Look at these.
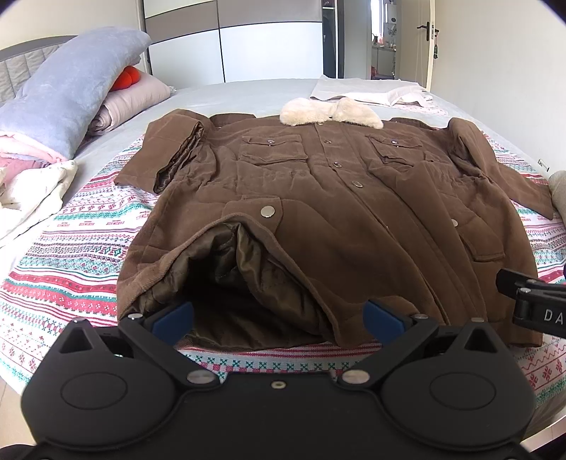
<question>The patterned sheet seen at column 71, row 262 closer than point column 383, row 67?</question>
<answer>Yes</answer>
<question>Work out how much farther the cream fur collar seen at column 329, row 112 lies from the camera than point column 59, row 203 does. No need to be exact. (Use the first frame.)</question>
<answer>206 mm</answer>
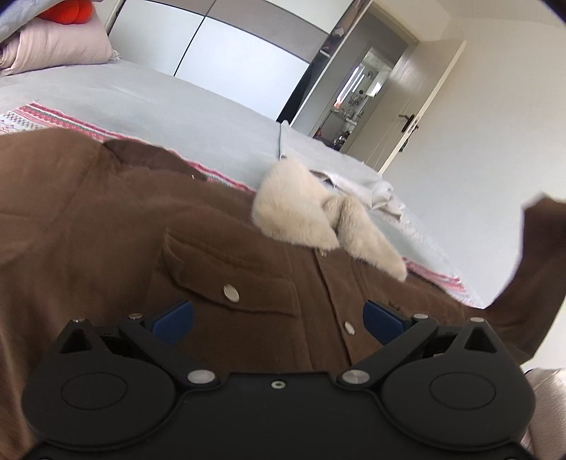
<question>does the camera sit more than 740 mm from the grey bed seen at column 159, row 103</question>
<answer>No</answer>
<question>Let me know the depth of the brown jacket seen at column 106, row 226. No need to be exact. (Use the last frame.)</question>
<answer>164 mm</answer>
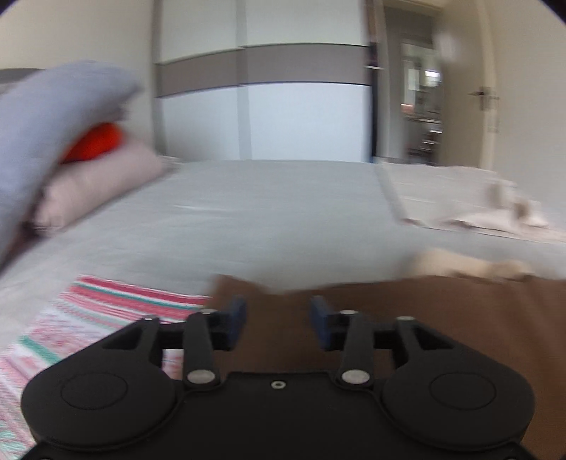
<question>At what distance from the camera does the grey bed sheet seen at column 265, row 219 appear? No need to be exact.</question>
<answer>532 mm</answer>
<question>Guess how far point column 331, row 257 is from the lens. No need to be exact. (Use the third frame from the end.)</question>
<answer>237 mm</answer>
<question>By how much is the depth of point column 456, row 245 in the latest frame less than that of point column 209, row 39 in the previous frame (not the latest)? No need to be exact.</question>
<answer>1034 mm</answer>
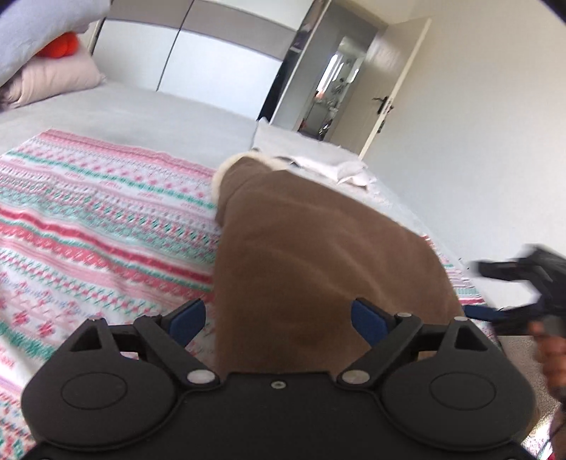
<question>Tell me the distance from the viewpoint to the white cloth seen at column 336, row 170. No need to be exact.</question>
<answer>893 mm</answer>
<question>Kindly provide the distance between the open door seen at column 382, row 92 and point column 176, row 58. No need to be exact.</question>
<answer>1738 mm</answer>
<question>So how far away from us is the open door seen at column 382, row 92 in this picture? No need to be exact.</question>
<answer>1911 mm</answer>
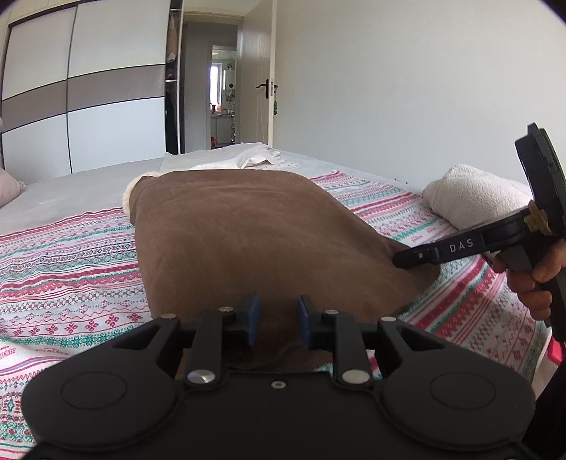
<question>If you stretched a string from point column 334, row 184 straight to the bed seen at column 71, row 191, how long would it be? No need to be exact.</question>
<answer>972 mm</answer>
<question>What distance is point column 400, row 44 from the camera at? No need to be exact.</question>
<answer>1089 mm</answer>
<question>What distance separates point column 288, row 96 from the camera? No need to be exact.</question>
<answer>1992 mm</answer>
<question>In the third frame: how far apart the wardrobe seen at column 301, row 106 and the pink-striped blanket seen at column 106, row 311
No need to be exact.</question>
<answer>1725 mm</answer>
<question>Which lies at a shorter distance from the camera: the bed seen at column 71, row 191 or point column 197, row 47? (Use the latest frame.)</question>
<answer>The bed seen at column 71, row 191</answer>
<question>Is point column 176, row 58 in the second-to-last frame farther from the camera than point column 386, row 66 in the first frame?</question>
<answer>No</answer>
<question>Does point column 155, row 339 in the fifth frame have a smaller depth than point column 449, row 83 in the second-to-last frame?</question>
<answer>Yes</answer>
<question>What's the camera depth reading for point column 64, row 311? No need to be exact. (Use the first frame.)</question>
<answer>231 mm</answer>
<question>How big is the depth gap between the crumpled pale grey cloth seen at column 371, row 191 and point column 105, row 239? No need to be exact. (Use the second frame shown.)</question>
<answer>610 mm</answer>
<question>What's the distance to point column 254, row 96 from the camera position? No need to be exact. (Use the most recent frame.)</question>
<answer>2283 mm</answer>
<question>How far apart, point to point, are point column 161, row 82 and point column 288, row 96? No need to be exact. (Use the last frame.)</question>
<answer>1086 mm</answer>
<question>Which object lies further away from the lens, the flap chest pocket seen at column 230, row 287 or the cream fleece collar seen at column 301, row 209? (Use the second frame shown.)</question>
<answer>The cream fleece collar</answer>
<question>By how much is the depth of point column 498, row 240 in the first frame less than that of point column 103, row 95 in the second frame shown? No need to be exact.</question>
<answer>206 mm</answer>
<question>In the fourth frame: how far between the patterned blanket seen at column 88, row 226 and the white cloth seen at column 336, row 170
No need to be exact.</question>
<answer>803 mm</answer>
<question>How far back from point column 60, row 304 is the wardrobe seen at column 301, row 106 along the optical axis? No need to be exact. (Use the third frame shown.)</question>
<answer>1354 mm</answer>
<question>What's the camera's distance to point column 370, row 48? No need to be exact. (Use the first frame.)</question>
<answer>2967 mm</answer>
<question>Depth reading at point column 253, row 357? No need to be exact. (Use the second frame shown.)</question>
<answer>162 mm</answer>
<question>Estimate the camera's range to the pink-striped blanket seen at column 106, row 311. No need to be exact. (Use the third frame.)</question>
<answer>276 mm</answer>
